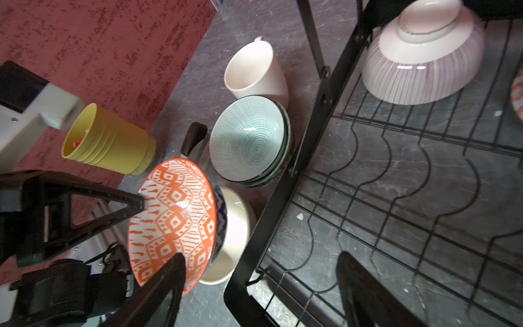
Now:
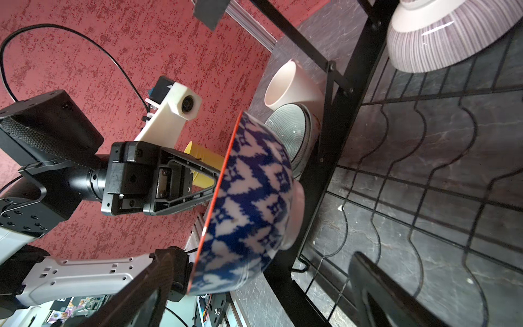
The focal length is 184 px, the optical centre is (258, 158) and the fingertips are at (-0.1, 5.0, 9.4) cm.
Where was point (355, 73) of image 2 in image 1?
[335, 83]
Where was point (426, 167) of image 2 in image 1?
[389, 195]
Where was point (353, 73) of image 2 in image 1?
[334, 83]
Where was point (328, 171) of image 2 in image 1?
[295, 180]
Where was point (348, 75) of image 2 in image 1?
[332, 84]
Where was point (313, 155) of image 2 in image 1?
[288, 167]
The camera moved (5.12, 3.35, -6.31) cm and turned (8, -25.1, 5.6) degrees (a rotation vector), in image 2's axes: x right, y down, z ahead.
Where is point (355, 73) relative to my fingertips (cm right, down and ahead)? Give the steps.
Match in image 1: (335, 83)
Lens distortion: small
Corrected for the turn = (335, 83) rotated by (-8, 25.1, -5.6) degrees = (441, 78)
Parallax in x = 441 - 355 = 86 px
Pixels from centre = 441 - 258 = 183 px
Depth = (focal length * move right - pixels from centre * move ahead) / parallax = (184 * 5.12 - 183 * (-6.31)) / 86 = (942.08 - (-1154.73)) / 86 = 2096.81 / 86 = 24.4 cm
Right of the camera ≈ 12.9 cm
Down from the camera ≈ -10.6 cm
From the fingertips = (right, down, depth) - fingertips = (12.9, -10.6, 24.4) - (-0.1, 5.0, 9.4) = (13.0, -15.6, 15.0) cm
Between the fingers? no
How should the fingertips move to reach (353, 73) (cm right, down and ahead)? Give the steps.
Match in image 1: (334, 83)
Lens distortion: small
Corrected for the turn = (334, 83) rotated by (-8, 25.1, -5.6) degrees = (439, 79)
Parallax in x = 439 - 353 = 86 px
Pixels from centre = 439 - 258 = 181 px
Depth = (focal length * move right - pixels from centre * move ahead) / parallax = (184 * 5.12 - 181 * (-6.31)) / 86 = (942.08 - (-1142.11)) / 86 = 2084.19 / 86 = 24.2 cm
Right of the camera ≈ 12.5 cm
Down from the camera ≈ -10.6 cm
From the fingertips = (right, down, depth) - fingertips = (12.5, -10.6, 24.2) - (-0.1, 5.0, 9.4) = (12.6, -15.6, 14.8) cm
Between the fingers? no
